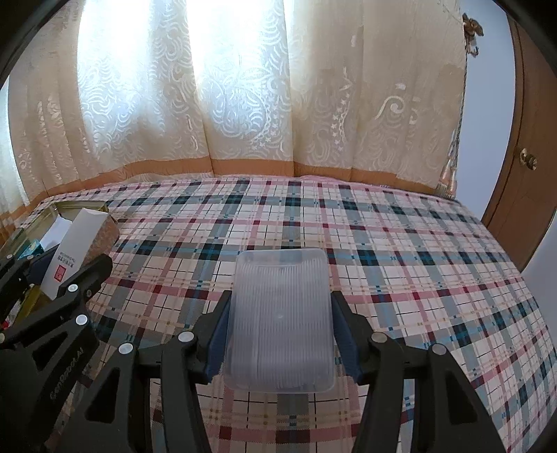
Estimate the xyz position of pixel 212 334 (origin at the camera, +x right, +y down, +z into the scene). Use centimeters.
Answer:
(-2.7, 3.8, 7.7)

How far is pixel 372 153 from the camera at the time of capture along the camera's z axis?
326mm

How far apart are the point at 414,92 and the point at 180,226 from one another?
16.04 inches

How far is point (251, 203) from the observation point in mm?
293

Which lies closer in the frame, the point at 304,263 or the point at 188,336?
the point at 188,336

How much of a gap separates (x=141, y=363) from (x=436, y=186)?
518 millimetres

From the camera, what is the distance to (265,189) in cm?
32.4

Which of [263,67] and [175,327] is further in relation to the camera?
[263,67]

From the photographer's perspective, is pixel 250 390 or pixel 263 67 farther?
pixel 263 67

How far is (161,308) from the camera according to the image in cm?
15.7

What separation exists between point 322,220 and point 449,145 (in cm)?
32.2

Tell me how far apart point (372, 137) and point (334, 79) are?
116 mm

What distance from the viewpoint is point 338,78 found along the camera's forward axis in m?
0.246

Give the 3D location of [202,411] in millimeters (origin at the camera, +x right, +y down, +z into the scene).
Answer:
(-51, 110, 98)

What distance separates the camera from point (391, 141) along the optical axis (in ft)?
1.004

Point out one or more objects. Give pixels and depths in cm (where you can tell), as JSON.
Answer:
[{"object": "clear ribbed plastic case", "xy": [280, 321]}, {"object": "plaid bedspread", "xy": [400, 251], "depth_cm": 22.7}, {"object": "wooden door", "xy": [529, 157]}]

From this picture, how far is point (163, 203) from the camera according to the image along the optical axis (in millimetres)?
291

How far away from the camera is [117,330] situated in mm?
132
